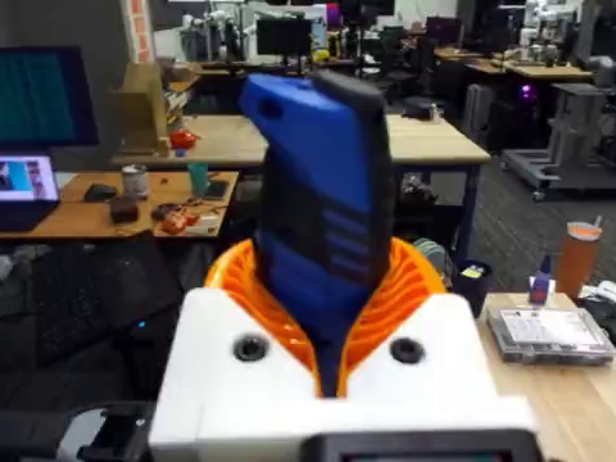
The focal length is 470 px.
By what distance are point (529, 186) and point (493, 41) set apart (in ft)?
9.066

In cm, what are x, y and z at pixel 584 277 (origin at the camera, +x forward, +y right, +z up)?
(140.7, 83.7, -14.2)

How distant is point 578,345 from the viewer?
0.827 meters

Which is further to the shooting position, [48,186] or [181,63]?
[181,63]

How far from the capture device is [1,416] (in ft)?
1.603

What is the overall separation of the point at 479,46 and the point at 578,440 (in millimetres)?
6491

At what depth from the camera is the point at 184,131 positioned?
2.493 metres

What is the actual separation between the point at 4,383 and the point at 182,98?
1.893 metres

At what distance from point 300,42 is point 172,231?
409.1cm

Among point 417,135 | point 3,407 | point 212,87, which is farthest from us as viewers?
point 212,87

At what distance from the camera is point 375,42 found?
665.7cm

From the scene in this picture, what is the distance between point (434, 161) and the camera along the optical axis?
234.9cm

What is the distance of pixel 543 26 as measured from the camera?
5.080 m

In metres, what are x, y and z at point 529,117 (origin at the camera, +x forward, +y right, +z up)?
(5.011, 2.391, 1.229)

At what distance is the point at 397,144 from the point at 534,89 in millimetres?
3201

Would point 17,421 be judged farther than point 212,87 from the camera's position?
No

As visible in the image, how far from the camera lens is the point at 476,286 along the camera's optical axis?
912 millimetres

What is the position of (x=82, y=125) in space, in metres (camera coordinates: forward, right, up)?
(1.814, -0.865, 0.408)

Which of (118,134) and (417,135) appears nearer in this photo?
(118,134)

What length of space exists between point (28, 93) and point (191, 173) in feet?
2.147

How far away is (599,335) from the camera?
854 mm

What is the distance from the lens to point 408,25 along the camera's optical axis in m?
6.782

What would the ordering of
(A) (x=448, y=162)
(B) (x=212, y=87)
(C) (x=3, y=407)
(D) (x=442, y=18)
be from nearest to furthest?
(C) (x=3, y=407) < (A) (x=448, y=162) < (B) (x=212, y=87) < (D) (x=442, y=18)
